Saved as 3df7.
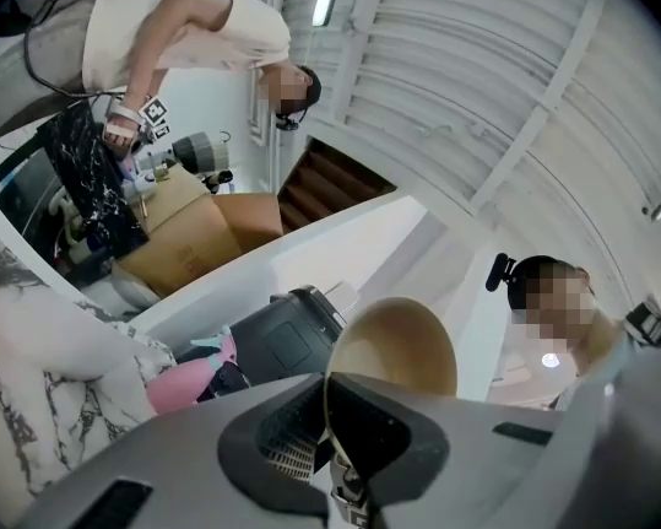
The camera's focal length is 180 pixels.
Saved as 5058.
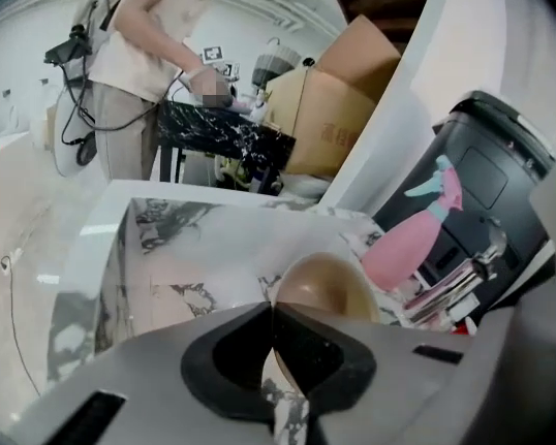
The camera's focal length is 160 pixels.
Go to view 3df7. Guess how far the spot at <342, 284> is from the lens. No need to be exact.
Approx. 83 inches.
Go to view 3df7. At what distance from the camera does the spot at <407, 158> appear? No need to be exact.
Approx. 58 inches.
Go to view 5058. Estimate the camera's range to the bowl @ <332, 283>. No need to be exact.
Approx. 6 inches.
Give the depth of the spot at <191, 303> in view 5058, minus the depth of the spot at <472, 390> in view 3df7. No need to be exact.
-8 inches.
